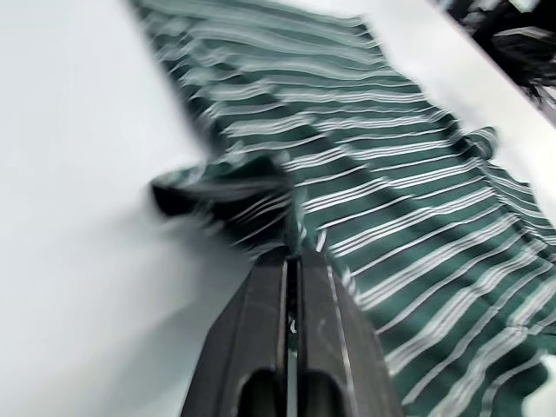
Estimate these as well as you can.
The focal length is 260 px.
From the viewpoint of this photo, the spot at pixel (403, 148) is 25.9 centimetres away.
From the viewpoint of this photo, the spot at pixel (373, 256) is 17.6 centimetres away.
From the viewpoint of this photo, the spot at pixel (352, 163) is 20.7 centimetres away.
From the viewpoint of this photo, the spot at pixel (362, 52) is 33.4 centimetres away.
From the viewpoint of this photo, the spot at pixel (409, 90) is 32.7 centimetres away.
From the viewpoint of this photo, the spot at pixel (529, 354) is 16.9 centimetres away.
